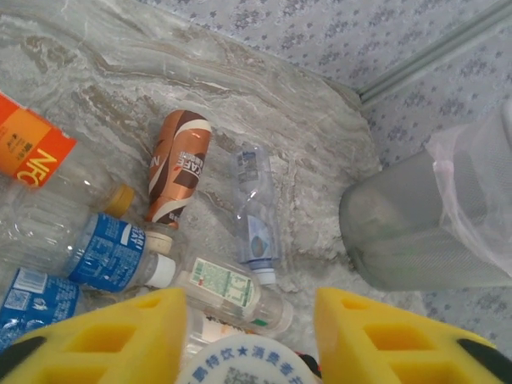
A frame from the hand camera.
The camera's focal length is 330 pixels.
> If a crop box centered on the orange-label bottle at (x=12, y=138) were slid until it was centered on the brown bottle at (x=181, y=148), would it slide right or left?
A. right
B. left
A. right
> If the camera photo were rotated 360 degrees, which side of the brown bottle at (x=181, y=148) would the orange-label bottle at (x=12, y=138) appear on: left or right?
A. left
B. right
A. left
